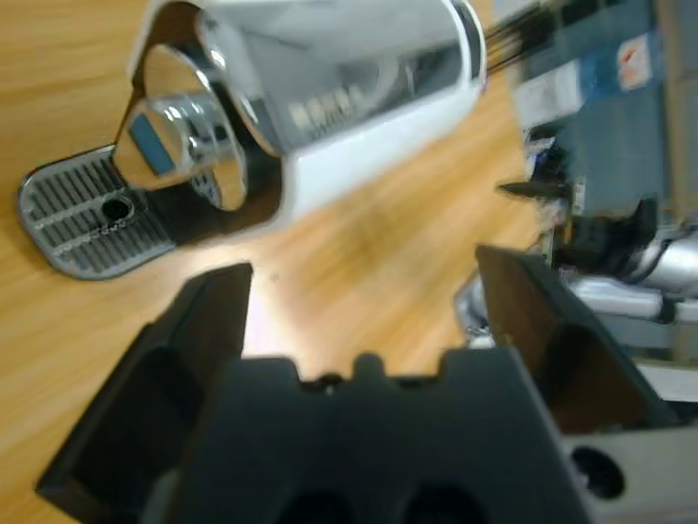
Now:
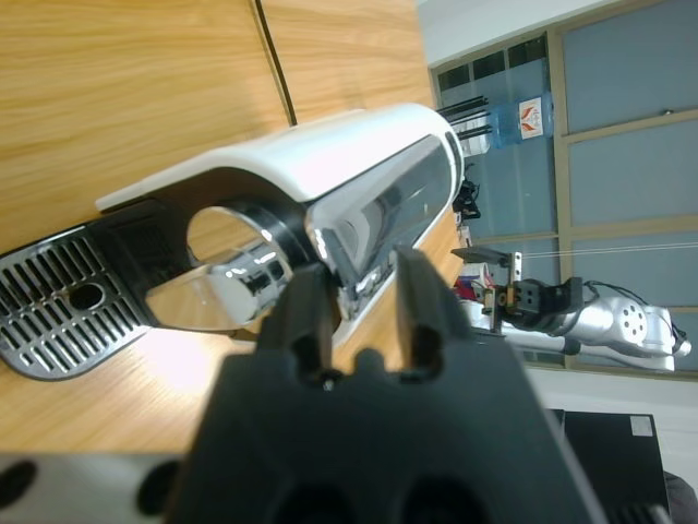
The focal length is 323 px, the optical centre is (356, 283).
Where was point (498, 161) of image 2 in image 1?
[595, 118]
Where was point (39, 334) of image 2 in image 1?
[73, 237]
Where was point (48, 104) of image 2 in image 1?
[86, 43]
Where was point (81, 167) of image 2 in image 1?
[115, 100]
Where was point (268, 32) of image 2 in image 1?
out of view
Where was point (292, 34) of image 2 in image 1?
out of view
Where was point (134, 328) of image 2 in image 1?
[160, 244]
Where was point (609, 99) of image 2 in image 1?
out of view
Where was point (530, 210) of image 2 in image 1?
[636, 174]
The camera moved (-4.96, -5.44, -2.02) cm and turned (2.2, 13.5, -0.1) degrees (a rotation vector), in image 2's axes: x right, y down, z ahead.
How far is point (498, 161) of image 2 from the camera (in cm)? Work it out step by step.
Match in image 1: (595, 118)
Lens distortion: small
With the camera's turn undone = (595, 118) rotated by (-2.2, -13.5, 0.1) degrees = (491, 153)
Parallax in y = 153 - 161 = -8 px, too small to triangulate
Estimated depth ≈ 235.3 cm
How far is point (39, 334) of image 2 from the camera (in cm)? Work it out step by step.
Match in image 1: (73, 237)
Lens distortion: small
With the camera's turn undone = (73, 237) rotated by (-2.2, -13.5, 0.1) degrees = (-98, 237)
Parallax in x = -98 - 39 = -137 px
Pixels from centre = -98 - 356 = -454 px
Depth = (focal length × move right - pixels from centre × move ahead) / parallax = (323 × (-4.96) - (-454) × (-2.02)) / (-137) = (-1602.08 - 917.08) / (-137) = -2519.16 / (-137) = 18.4 cm
